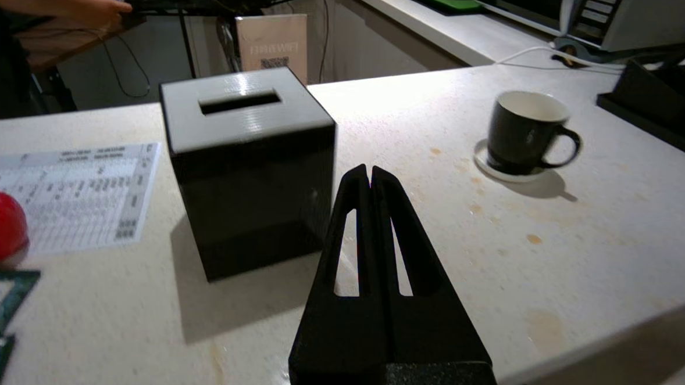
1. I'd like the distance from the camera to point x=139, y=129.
The depth is 58.0 cm.
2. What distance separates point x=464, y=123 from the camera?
About 64.7 cm.
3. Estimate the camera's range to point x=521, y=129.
Depth: 47.4 cm.
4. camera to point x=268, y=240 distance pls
That's 34.0 cm.
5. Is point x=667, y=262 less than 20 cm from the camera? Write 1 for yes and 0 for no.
0
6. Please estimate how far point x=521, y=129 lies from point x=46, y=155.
That's roughly 63.2 cm.
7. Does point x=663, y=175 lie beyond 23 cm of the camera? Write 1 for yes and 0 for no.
1
